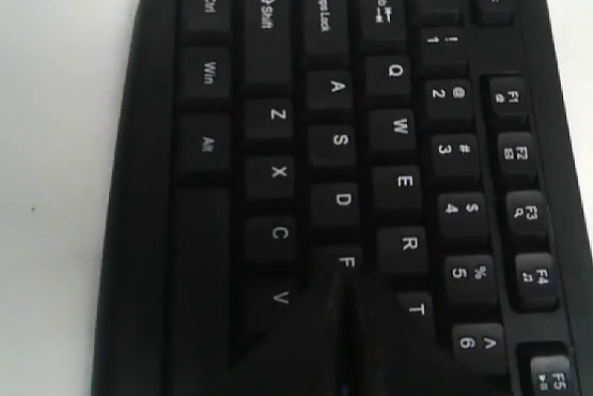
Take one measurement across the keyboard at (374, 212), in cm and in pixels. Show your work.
Physical span ≈ 14.5 cm
Opposite edges: (109, 212), (581, 212)
Span in pixels = 581 - 109 = 472 px
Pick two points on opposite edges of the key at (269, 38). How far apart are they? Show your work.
Physical span ≈ 1.4 cm
Opposite edges: (244, 39), (289, 38)
Span in pixels = √((289 - 244)² + (39 - 38)²) = 45 px
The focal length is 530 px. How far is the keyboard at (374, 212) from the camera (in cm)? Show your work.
Distance = focal length · physical span / span in pixels = 530 · 14.5 / 472 = 16.3 cm
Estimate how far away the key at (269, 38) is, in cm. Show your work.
Distance = focal length · physical span / span in pixels = 530 · 1.4 / 45 = 16.5 cm
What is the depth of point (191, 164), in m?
0.159
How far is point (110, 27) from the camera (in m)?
0.190
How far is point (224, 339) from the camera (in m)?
0.146
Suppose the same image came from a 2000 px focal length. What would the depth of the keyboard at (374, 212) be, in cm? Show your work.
Distance = focal length · physical span / span in pixels = 2000 · 14.5 / 472 = 61.4 cm
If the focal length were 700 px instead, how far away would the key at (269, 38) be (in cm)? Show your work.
Distance = focal length · physical span / span in pixels = 700 · 1.4 / 45 = 21.8 cm
